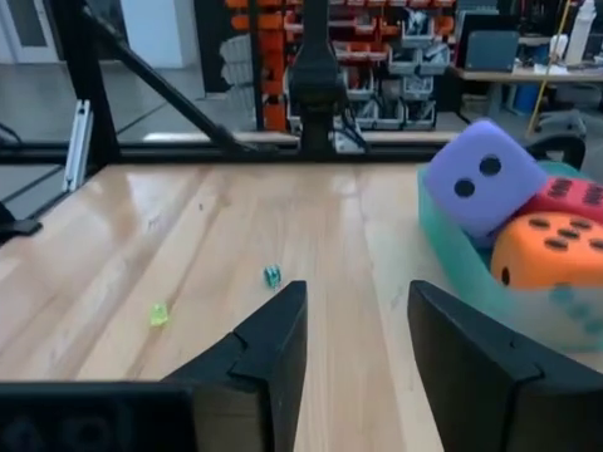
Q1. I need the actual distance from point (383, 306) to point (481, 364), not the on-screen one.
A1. 12.3in

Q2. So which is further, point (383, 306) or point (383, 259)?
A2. point (383, 259)

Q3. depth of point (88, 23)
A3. 23.8in

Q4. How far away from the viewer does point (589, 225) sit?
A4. 12.6in

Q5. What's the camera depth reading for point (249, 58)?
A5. 101.0in

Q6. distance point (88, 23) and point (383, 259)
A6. 21.3in

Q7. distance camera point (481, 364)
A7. 2.6in

